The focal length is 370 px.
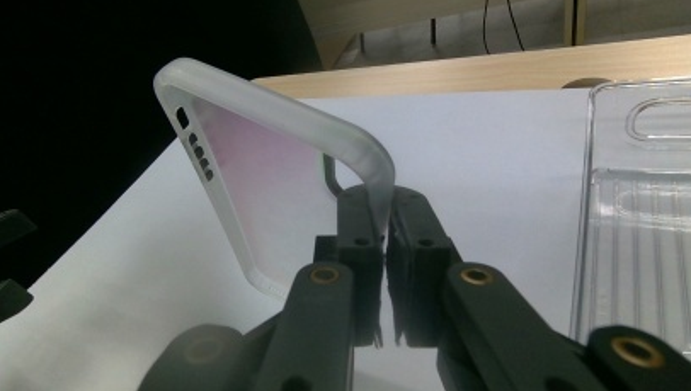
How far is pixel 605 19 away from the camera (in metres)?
1.445

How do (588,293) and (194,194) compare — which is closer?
(588,293)

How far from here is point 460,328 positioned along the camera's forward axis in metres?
0.063

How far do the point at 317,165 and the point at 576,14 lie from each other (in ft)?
5.078

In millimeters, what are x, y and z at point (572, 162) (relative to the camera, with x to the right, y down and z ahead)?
(172, -25, 279)

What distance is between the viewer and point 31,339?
385 millimetres

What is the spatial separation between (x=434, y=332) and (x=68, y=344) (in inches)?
16.50

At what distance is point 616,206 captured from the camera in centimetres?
24.2

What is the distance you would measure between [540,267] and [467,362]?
0.202 metres

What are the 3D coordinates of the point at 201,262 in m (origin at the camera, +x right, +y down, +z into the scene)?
(-0.142, 0.066, 0.363)

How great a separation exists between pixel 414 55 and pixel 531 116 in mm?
1656

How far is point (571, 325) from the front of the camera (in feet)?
0.686

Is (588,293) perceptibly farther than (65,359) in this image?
No

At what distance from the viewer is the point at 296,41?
1304 millimetres

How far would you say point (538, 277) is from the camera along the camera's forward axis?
9.21 inches

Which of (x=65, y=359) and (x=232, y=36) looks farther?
(x=232, y=36)

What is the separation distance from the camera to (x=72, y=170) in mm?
768

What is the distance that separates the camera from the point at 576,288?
220 mm

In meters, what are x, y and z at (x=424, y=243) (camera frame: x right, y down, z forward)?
(0.017, 0.010, 0.078)

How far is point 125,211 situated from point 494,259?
45.8 cm

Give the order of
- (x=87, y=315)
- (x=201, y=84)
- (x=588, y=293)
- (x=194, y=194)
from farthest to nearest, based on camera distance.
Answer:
(x=194, y=194), (x=87, y=315), (x=588, y=293), (x=201, y=84)

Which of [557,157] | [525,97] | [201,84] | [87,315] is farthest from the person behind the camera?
[87,315]

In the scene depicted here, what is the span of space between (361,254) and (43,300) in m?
0.506
